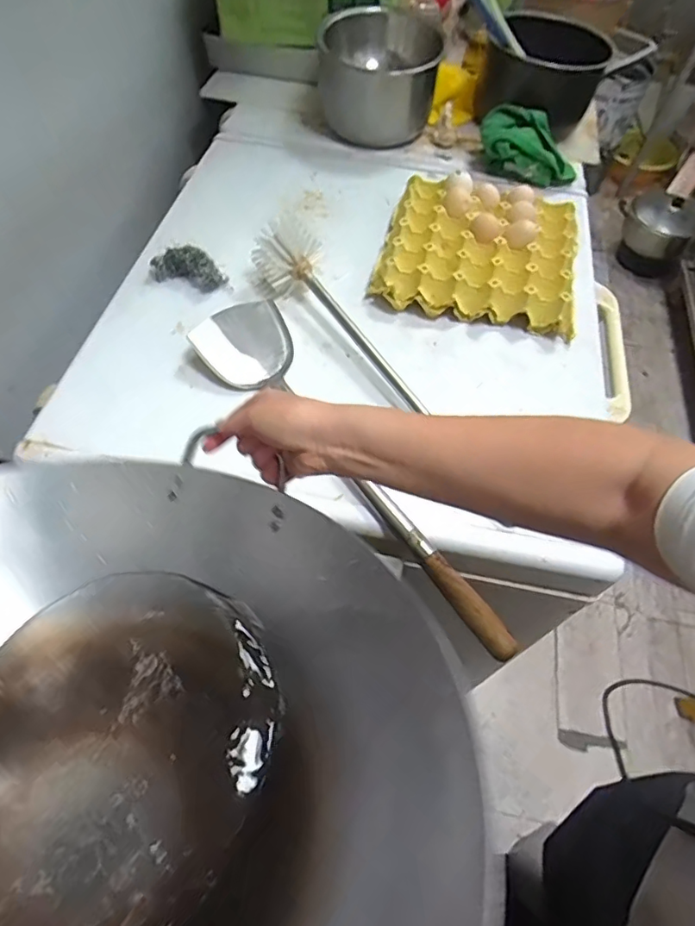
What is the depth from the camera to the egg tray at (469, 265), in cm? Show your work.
Edge pixels: (372, 269), (574, 305)
Actual size across the view ≈ 32.5 cm
Apparent size = √((574 - 372)² + (305 - 269)²) = 205 px
Focal length ≈ 540 px
Distance = focal length · actual size / apparent size = 540 · 32.5 / 205 = 85.6 cm
